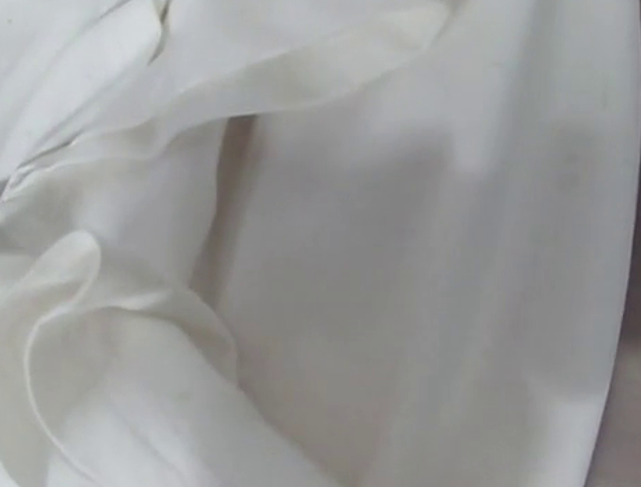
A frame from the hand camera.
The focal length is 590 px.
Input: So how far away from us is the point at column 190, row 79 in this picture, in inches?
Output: 5.8
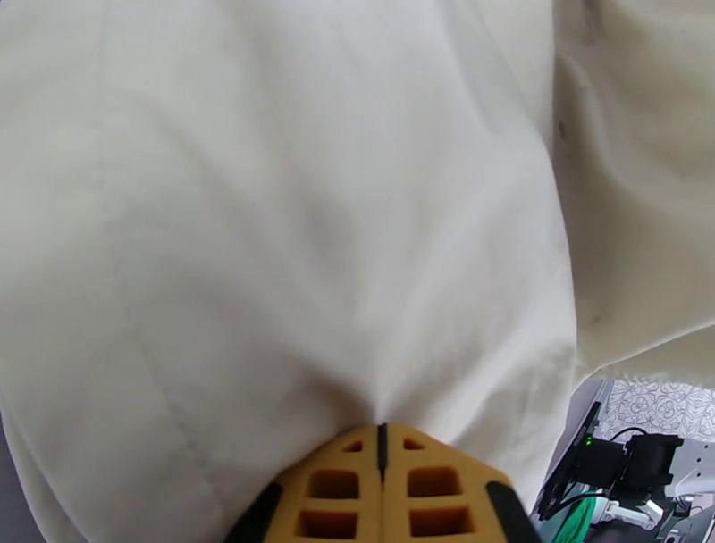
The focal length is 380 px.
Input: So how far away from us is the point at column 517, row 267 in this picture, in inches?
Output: 5.2
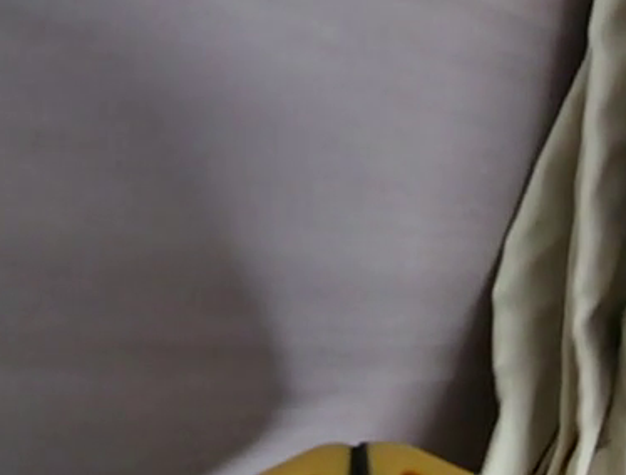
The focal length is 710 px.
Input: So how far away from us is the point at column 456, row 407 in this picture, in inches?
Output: 4.8
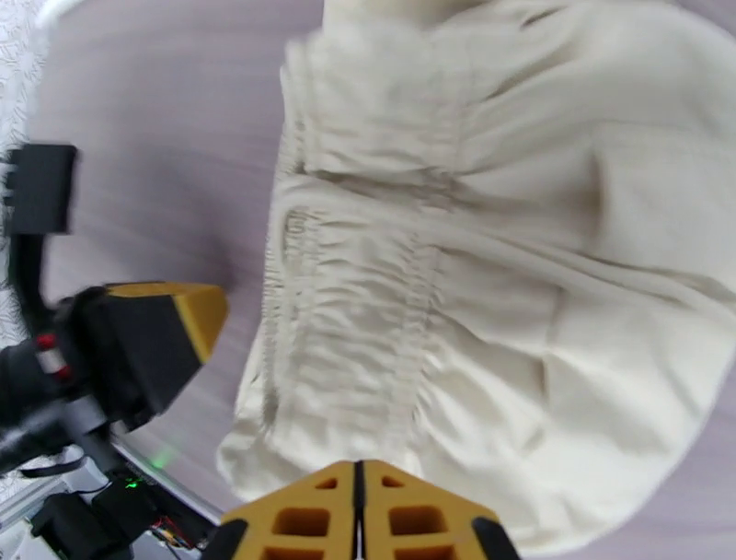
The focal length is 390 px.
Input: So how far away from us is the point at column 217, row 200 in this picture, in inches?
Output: 7.6
